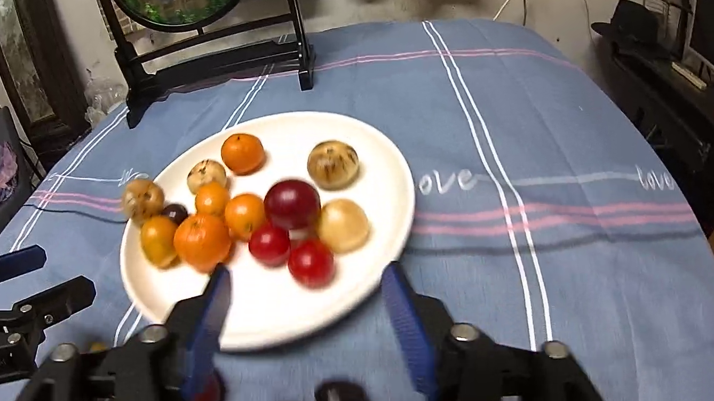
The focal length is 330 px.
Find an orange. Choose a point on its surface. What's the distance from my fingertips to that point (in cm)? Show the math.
Where the fingertips would meet: pixel (312, 277), depth ≈ 12.9 cm
Orange: pixel (241, 152), depth ≈ 31.9 cm
Ahead = object depth − fingertip depth = 31.9 − 12.9 = 19.0 cm
Right of the fingertips ≈ -6.9 cm
Down from the fingertips ≈ -7.0 cm
Total distance = √(ahead² + right² + down²) = √(19.0² + (-6.9)² + (-7.0)²) = 21.4 cm
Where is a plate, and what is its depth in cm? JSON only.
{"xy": [271, 311], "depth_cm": 21.6}
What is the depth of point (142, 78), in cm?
57.2
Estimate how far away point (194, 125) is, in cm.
45.0
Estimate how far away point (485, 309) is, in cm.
18.0
